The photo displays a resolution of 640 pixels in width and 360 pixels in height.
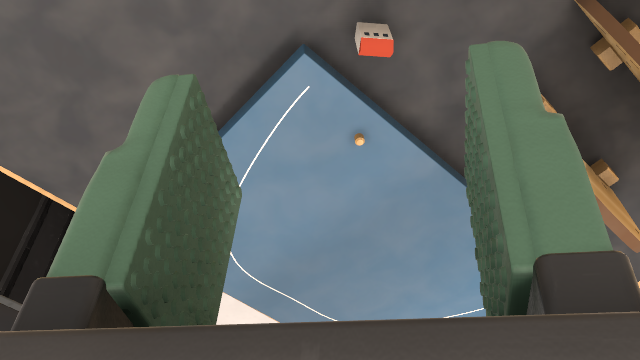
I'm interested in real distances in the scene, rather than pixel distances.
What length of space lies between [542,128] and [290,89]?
37.8 cm

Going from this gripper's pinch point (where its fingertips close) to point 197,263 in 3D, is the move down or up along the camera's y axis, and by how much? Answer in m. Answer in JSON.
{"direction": "down", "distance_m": 0.028}

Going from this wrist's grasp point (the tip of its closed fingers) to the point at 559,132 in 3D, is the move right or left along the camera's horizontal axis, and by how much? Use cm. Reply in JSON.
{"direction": "right", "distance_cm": 3.3}

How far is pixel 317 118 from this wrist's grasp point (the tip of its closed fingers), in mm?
350

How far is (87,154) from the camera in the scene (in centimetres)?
51.1

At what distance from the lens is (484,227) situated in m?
0.101

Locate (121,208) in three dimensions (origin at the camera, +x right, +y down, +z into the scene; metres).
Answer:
(-0.032, 0.005, 0.096)

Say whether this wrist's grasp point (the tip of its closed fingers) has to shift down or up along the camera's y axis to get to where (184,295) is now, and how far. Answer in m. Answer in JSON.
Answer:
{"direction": "down", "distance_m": 0.032}

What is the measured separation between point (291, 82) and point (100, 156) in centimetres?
18.5

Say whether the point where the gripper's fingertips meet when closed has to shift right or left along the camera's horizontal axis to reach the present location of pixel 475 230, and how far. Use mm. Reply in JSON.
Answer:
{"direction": "right", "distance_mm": 27}

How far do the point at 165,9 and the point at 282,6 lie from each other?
8.6 cm

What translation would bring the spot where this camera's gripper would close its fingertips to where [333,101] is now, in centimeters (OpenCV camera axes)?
(0.6, -5.1, 33.9)

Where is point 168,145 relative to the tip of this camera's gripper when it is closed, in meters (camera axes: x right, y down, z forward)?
(-0.032, 0.005, -0.024)

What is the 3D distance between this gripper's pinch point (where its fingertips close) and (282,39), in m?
0.342

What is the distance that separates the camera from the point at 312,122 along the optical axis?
0.481m

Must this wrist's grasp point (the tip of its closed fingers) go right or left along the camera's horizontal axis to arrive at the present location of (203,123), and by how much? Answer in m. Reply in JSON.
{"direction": "left", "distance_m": 0.029}

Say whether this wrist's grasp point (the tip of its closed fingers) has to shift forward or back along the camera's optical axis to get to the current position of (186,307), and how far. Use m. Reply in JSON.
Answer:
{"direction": "back", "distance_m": 0.022}

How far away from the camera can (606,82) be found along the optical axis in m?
0.497

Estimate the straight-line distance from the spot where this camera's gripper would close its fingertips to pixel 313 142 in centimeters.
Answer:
36.3

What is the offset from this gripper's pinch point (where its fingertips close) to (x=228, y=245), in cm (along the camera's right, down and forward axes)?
(-2.5, 2.6, 0.2)
